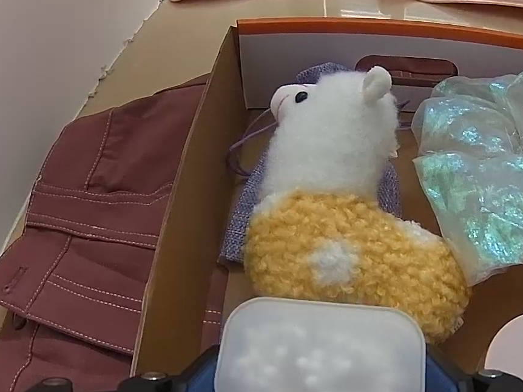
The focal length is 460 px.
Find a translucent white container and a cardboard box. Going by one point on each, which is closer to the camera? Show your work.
Translucent white container: at (321, 378), depth ≈ 12.5 cm
Cardboard box: at (261, 54), depth ≈ 27.3 cm
Depths: 12.5 < 27.3
Closer: translucent white container
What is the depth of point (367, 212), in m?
0.194
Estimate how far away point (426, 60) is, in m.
0.272
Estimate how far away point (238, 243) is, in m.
0.237
